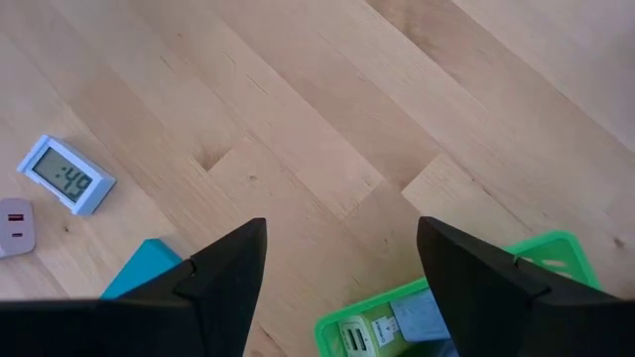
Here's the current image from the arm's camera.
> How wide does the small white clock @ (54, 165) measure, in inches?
roughly 1.4 inches
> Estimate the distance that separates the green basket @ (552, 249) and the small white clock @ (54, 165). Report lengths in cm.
roughly 34.6 centimeters
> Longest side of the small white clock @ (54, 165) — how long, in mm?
roughly 65 millimeters
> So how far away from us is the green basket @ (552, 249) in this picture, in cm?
roughly 18.2 centimeters
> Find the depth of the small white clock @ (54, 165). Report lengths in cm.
roughly 24.6 centimeters
